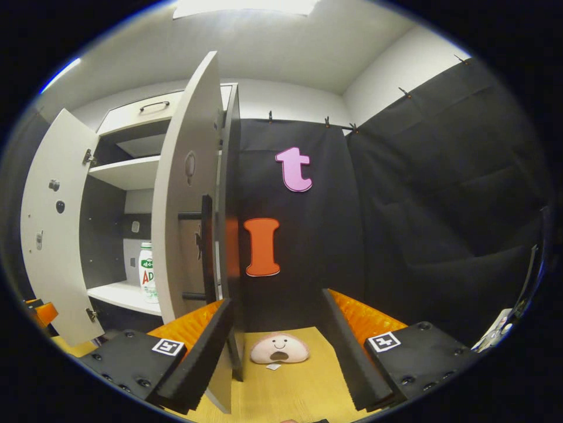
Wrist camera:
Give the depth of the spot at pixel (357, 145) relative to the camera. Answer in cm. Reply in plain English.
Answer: 108.8 centimetres or so.
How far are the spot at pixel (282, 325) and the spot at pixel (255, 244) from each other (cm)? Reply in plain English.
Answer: I get 52.1 centimetres.
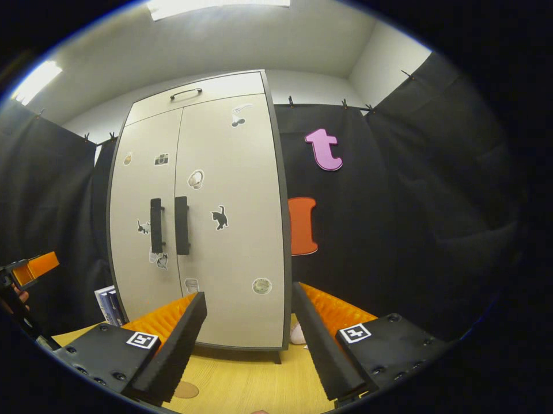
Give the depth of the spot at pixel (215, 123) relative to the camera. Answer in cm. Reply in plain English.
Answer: 42.8 centimetres or so.
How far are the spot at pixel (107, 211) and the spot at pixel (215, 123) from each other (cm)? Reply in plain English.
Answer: I get 44.3 centimetres.
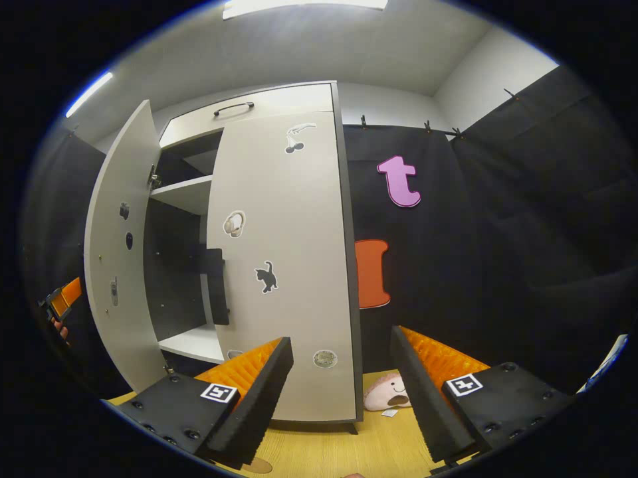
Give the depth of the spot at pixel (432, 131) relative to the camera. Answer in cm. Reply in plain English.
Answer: 94.5 centimetres or so.
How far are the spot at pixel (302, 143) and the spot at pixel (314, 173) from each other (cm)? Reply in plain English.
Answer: I get 8.6 centimetres.
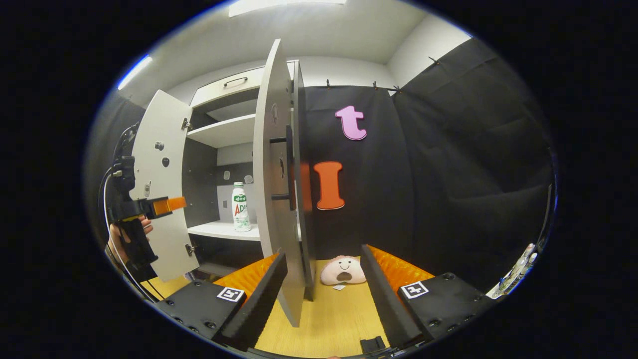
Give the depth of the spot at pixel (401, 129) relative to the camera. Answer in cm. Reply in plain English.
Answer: 98.2 centimetres or so.
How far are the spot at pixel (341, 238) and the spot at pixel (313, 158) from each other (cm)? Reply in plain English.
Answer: I get 57.7 centimetres.
